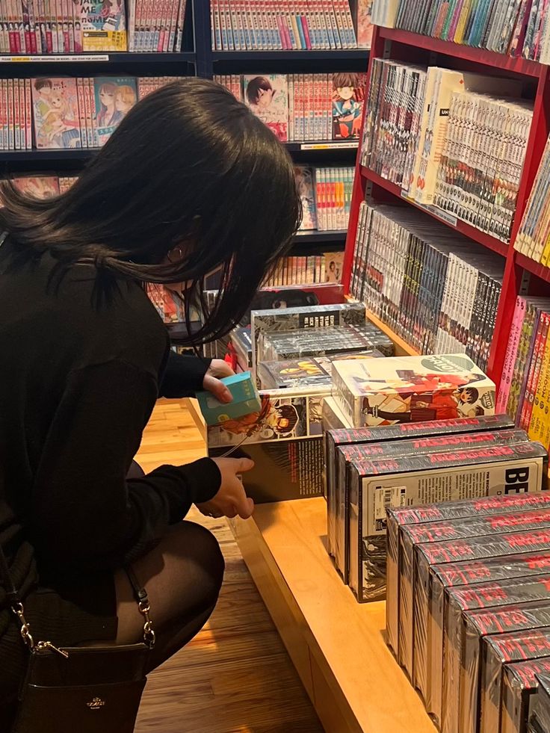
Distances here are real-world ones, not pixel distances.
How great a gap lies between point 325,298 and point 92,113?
1403 millimetres

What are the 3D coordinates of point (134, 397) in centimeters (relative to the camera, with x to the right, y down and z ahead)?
(-19, 4, 119)

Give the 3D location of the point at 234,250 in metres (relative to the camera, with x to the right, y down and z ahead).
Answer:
(-0.06, -0.17, 1.29)

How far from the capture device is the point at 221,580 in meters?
1.57

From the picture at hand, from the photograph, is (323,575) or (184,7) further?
(184,7)

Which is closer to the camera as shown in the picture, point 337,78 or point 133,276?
point 133,276

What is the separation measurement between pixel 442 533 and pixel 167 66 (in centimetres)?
271

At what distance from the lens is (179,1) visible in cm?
323

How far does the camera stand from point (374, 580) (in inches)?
58.6

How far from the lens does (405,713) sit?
4.08 feet

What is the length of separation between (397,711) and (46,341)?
70 cm

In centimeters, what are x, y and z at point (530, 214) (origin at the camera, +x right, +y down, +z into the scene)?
(47, -28, 164)

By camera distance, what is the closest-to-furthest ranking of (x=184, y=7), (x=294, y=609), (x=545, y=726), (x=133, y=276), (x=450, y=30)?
1. (x=545, y=726)
2. (x=133, y=276)
3. (x=294, y=609)
4. (x=450, y=30)
5. (x=184, y=7)

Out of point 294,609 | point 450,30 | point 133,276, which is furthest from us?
point 450,30

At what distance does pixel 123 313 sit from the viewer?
1.20 metres

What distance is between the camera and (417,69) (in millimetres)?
2123

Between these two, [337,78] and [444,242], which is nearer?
[444,242]

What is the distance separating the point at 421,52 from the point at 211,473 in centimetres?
139

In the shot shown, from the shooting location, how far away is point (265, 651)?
198 cm

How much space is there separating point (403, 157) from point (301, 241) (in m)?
1.49

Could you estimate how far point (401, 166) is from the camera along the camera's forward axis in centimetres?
220

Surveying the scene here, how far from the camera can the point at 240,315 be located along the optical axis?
1.38 metres

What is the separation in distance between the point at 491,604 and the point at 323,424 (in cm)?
73
